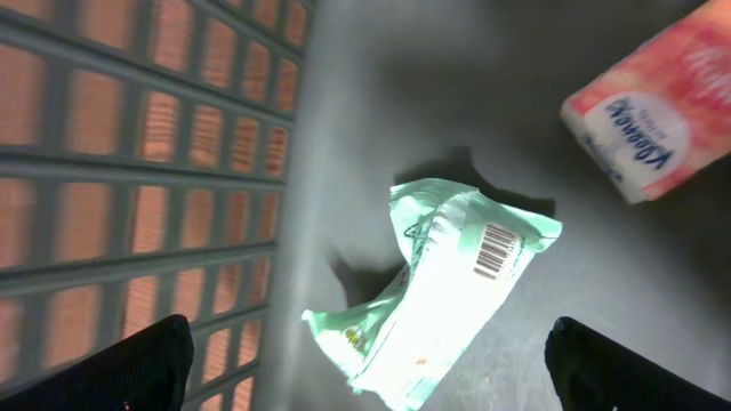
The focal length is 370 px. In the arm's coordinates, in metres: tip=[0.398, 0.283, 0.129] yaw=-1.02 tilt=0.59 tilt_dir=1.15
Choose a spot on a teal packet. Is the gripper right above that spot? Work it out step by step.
Teal packet: at (394, 341)
Where the gripper would land: (420, 289)
Error right in the image ≈ -0.012 m
Error up in the image ≈ -0.025 m
Image right, in the arm's axes = (cos(yaw), sin(yaw)) = (cos(-1.02), sin(-1.02)) = (0.523, -0.852)
Image up, in the arm's axes = (-sin(yaw), cos(yaw)) = (0.852, 0.523)
Move = error right × image right + error up × image up = -0.012 × (0.523, -0.852) + (-0.025) × (0.852, 0.523) = (-0.028, -0.003) m
Target = tip + move = (0.398, 0.283) + (-0.028, -0.003) = (0.370, 0.280) m
Distance to move = √((-0.028)² + (-0.003)²) = 0.028 m
Lined up (within 0.02 m)? 0.028 ≥ 0.02, so no
